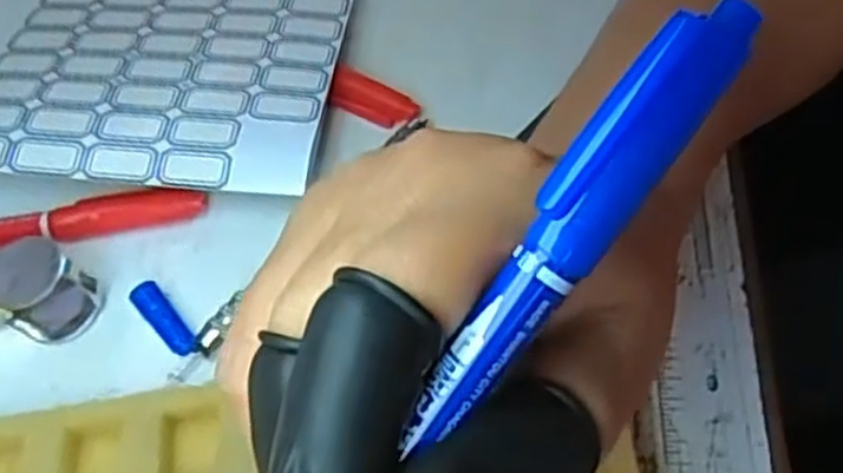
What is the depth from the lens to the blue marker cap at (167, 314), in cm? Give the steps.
Opposite edges: (138, 284), (190, 354)
Real size parallel to the image plane ≈ 2.7 cm
Size in the image = √((190 − 138)² + (354 − 284)²) = 87 px
Focal length ≈ 900 px
Depth = focal length × real size / size in the image = 900 × 2.7 / 87 = 27.9 cm
